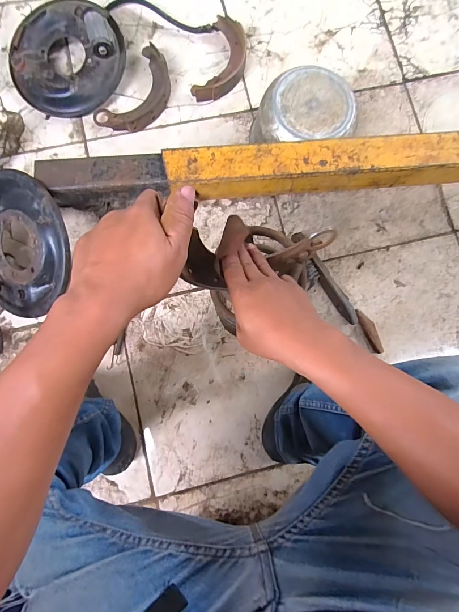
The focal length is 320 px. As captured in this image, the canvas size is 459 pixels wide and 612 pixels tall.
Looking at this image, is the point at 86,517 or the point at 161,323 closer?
the point at 86,517

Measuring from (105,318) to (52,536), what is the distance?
0.192 metres

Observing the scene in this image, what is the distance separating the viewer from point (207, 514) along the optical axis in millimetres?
646

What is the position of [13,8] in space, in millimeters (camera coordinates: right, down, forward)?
(-520, -715, 768)

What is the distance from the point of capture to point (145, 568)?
28.3cm

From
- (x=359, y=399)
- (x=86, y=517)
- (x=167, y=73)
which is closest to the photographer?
(x=359, y=399)

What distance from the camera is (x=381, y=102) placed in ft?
2.599

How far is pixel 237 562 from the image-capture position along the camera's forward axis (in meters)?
0.322

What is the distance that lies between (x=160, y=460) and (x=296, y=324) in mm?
521

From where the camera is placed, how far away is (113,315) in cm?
22.1

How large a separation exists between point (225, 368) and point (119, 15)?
886 mm

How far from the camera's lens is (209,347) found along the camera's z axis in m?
0.698

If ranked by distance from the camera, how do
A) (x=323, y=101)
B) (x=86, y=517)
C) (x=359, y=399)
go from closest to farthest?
(x=359, y=399)
(x=86, y=517)
(x=323, y=101)

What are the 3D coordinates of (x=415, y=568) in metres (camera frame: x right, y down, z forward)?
(0.166, 0.234, 0.285)

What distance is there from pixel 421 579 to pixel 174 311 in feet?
1.847

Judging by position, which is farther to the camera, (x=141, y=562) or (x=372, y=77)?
(x=372, y=77)

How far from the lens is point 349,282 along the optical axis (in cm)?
72.9

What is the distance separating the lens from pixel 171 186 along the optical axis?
1.874ft

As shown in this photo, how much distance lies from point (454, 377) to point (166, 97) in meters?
0.806

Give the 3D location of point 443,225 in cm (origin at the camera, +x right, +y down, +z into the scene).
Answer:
(50.9, -19.1, 76.0)

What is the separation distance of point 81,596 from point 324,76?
85.1cm

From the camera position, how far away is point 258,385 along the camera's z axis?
0.690 m
